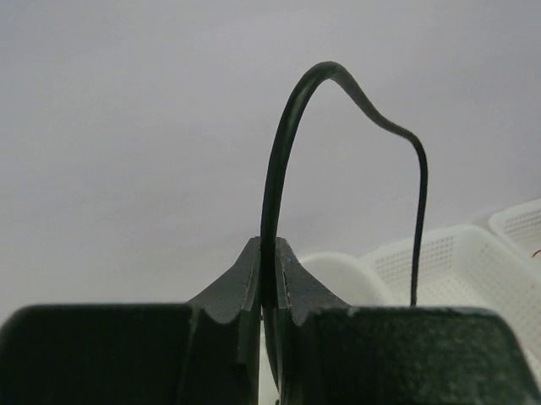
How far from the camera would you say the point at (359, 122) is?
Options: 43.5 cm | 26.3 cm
43.5 cm
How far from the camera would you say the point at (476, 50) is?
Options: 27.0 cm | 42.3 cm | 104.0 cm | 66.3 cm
42.3 cm
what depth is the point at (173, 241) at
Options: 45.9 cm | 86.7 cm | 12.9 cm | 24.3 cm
45.9 cm
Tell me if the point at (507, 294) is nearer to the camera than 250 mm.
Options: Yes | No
No
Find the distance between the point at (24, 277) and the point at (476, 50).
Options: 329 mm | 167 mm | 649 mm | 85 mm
649 mm
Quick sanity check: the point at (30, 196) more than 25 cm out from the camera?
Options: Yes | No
Yes
